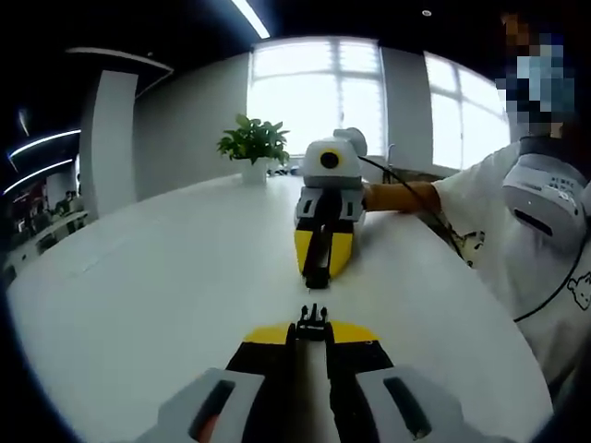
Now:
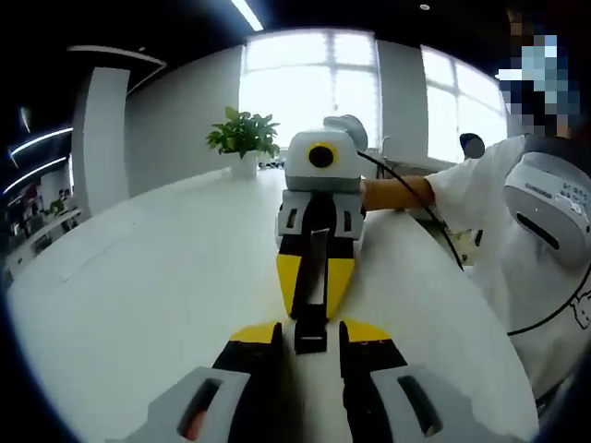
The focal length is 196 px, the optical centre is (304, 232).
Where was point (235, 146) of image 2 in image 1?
[246, 152]
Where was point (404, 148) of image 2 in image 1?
[410, 155]
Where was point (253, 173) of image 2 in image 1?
[263, 179]
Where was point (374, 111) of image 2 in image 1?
[378, 120]
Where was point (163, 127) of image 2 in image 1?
[172, 133]
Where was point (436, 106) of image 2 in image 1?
[440, 113]
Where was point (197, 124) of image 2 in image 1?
[205, 130]
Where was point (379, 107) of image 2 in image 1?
[384, 115]
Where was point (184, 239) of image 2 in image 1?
[203, 234]
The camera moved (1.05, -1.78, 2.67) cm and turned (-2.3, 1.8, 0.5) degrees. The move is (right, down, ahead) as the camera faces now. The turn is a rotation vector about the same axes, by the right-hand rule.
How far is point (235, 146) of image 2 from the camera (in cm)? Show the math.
Same point in image 1: (246, 152)
Lens distortion: too large to triangulate
Depth by eye ≈ 80.1 cm
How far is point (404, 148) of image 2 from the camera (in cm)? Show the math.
Same point in image 1: (410, 155)
Lens distortion: too large to triangulate
Depth by eye ≈ 200.2 cm
